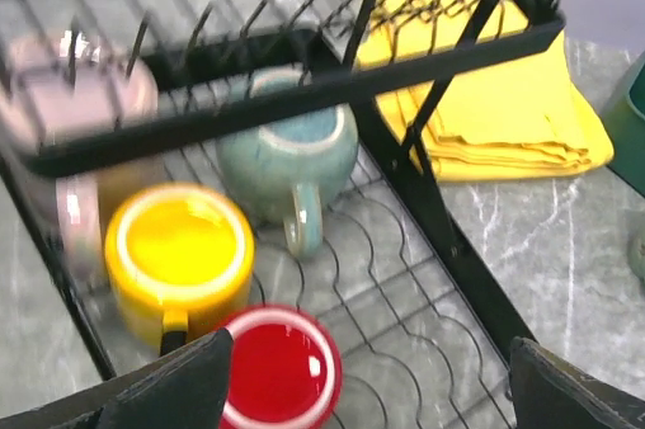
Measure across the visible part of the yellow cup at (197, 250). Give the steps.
Actual size ≈ 8.6 cm
Edges: (113, 291), (249, 226)
Apparent size = √((249 − 113)² + (291 − 226)²) = 151 px
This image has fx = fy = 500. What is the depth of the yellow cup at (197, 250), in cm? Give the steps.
Depth = focal length × actual size ÷ apparent size = 500 × 8.6 ÷ 151 = 28.5 cm
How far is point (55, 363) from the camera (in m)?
0.340
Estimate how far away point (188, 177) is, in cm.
42.8
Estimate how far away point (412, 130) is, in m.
0.401
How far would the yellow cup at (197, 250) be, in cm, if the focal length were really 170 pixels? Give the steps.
Depth = focal length × actual size ÷ apparent size = 170 × 8.6 ÷ 151 = 9.7 cm
